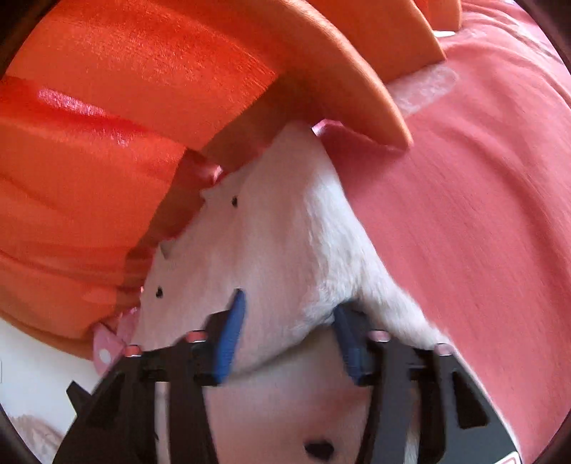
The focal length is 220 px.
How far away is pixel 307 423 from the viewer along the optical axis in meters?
0.10

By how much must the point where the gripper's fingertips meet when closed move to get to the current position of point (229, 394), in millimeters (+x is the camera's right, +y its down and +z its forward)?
(-52, 97, 24)

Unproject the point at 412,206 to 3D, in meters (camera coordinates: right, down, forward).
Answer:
(0.082, -0.022, 0.129)

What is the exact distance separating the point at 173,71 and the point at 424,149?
241mm

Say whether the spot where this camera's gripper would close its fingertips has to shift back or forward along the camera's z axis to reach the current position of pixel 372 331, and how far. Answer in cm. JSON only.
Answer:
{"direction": "back", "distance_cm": 4.5}

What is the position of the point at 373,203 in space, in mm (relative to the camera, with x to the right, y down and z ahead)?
(61, -27, 150)

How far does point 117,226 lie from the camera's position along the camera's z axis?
282 mm

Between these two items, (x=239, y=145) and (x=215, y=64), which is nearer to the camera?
(x=215, y=64)

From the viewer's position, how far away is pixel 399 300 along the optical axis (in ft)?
0.31

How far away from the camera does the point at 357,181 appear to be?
168 millimetres

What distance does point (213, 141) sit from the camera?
237 mm

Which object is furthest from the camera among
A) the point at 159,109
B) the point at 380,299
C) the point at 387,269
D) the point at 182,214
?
the point at 182,214

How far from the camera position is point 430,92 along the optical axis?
141 millimetres

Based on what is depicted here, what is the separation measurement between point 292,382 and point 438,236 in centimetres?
13.0

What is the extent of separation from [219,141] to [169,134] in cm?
6.4

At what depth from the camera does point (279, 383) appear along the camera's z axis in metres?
0.13

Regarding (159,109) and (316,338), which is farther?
(159,109)

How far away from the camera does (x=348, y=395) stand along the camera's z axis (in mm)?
97

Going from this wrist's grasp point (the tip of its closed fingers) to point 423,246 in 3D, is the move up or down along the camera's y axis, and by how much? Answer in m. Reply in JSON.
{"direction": "up", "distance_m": 0.033}

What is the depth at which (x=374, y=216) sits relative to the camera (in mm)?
146

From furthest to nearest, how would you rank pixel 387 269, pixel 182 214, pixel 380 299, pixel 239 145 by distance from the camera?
pixel 182 214, pixel 239 145, pixel 387 269, pixel 380 299

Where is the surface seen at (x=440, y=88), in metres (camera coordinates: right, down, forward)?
(0.142, -0.143, 0.133)

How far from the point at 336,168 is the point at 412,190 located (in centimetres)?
7.8

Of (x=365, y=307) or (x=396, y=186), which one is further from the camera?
(x=396, y=186)

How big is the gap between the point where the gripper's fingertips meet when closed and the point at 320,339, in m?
0.03

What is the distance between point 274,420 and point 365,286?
11.3cm

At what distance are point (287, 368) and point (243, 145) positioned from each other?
0.24m
